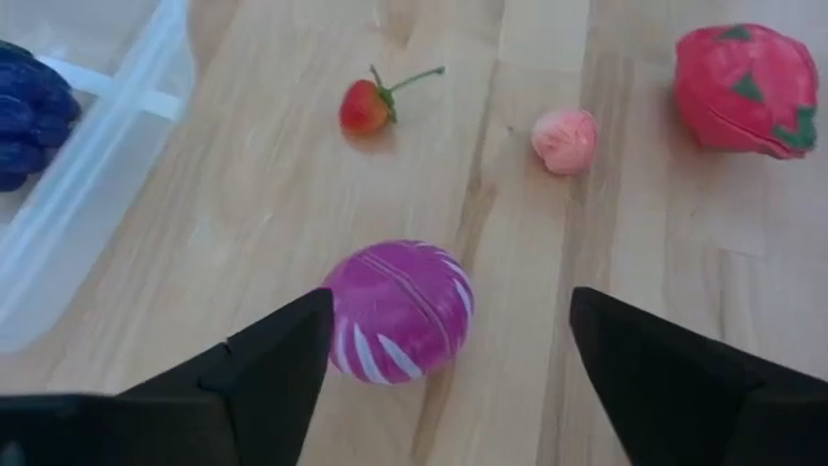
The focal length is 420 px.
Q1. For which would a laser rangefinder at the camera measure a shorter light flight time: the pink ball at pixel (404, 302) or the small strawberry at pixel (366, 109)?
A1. the pink ball

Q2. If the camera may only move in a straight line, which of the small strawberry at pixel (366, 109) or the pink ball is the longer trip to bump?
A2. the small strawberry

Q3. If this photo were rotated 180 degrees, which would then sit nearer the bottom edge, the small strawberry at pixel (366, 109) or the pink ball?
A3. the small strawberry

